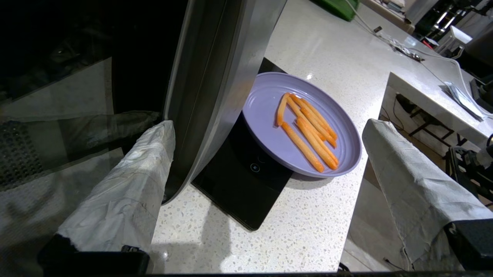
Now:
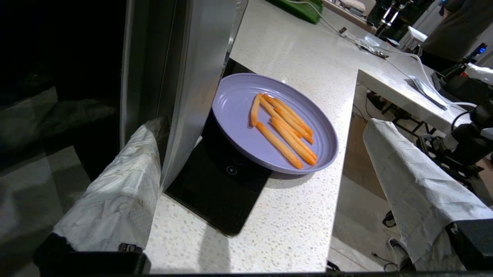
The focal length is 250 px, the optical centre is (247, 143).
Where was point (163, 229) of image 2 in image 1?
[189, 218]
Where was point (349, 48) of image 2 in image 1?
[383, 48]
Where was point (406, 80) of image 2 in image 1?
[441, 86]
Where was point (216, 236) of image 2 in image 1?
[236, 228]
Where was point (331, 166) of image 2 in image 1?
[352, 172]
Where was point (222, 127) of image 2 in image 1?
[249, 124]
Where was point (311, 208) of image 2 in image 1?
[328, 211]
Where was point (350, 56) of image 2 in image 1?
[383, 58]
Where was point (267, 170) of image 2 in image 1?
[289, 170]
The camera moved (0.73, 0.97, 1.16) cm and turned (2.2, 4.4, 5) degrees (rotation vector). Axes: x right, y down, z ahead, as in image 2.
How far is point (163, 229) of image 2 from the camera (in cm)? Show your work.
In image 1: (189, 218)
Lens distortion: small
Without the rotation = (189, 218) rotated by (-2.2, -4.4, -5) degrees = (175, 236)
Disparity in x = 175 - 163 = 12 px
Pixels from centre = 175 - 247 = -72 px
Depth = (focal length * move right - pixels from centre * move ahead) / disparity = (250 * 0.73 - (-72) * 1.16) / 12 = (182.5 - (-83.52)) / 12 = 266.02 / 12 = 22.2 cm
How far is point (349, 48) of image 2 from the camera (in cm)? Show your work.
In image 1: (383, 48)
Lens distortion: small
Without the rotation = (383, 48) rotated by (-2.2, -4.4, -5) degrees = (350, 52)
Disparity in y = 52 - 48 = 4 px, too small to triangulate
Depth by eye: about 83.9 cm
